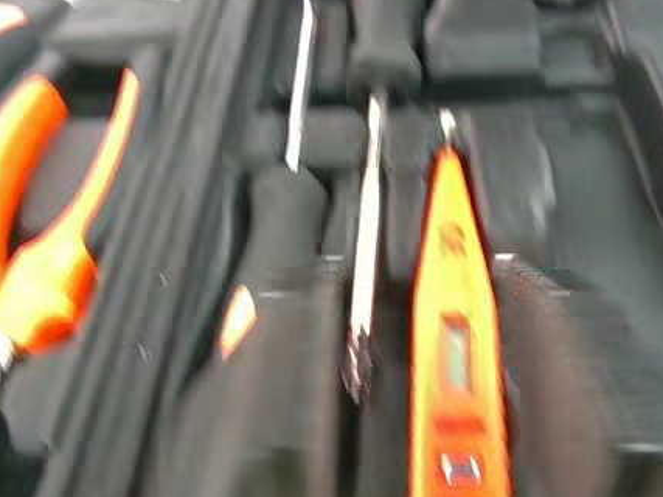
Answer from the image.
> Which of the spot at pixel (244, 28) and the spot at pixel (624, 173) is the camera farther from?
spot at pixel (244, 28)
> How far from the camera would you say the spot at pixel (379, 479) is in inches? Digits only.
6.0
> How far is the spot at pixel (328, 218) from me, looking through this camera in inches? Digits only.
6.1
